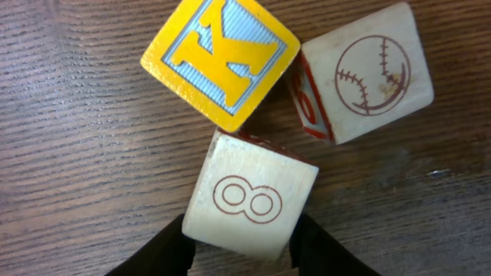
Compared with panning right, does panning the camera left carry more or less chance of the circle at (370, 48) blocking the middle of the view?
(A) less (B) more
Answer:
A
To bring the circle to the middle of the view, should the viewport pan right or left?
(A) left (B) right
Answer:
B
